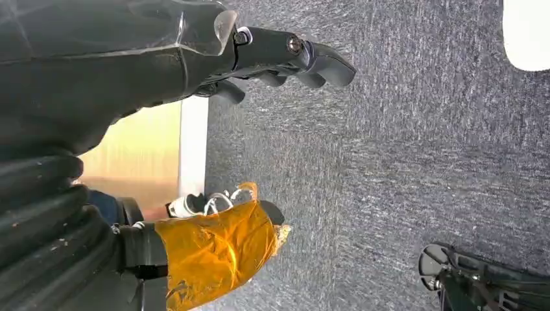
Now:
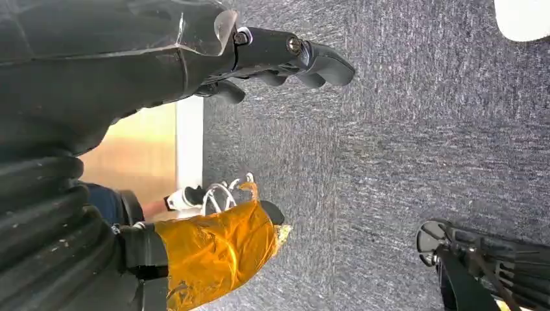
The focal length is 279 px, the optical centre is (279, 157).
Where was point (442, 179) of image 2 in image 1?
[446, 202]
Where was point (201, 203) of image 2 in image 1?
[202, 211]
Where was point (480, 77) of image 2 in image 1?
[487, 102]
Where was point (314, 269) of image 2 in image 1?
[313, 285]
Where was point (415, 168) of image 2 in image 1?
[419, 189]
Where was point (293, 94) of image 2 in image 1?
[298, 108]
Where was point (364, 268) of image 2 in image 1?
[364, 287]
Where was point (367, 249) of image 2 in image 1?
[368, 267]
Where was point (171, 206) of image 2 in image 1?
[172, 213]
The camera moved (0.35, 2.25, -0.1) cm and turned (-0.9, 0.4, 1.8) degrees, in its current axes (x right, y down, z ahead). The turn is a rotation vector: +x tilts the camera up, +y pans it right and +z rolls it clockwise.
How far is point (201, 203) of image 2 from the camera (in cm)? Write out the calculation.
In image 1: (202, 211)
Lens distortion: small
Corrected for the turn = (202, 211) rotated by (0.9, -0.4, -1.8) degrees = (202, 209)
Shift in y = 209 - 203 = 6 px, too small to triangulate
Depth ~ 100.7 cm
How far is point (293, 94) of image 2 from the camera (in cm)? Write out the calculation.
In image 1: (298, 108)
Lens distortion: small
Corrected for the turn = (298, 108) rotated by (0.9, -0.4, -1.8) degrees = (294, 103)
Shift in y = 103 - 94 = 9 px, too small to triangulate
Depth ~ 73.7 cm
